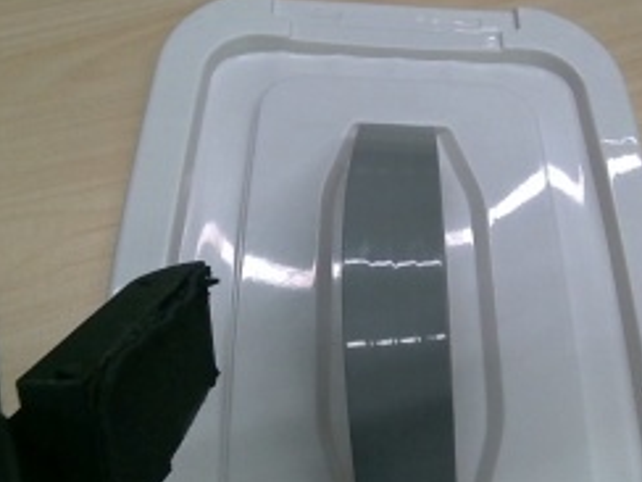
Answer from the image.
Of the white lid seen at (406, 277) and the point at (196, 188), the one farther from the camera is the point at (196, 188).
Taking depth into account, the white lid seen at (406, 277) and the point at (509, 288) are 0.064 meters apart.
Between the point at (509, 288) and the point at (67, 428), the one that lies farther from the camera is the point at (509, 288).
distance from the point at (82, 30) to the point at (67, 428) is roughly 0.193 meters
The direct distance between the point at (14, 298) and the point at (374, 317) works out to 0.116 meters.
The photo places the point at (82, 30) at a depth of 0.222 meters.
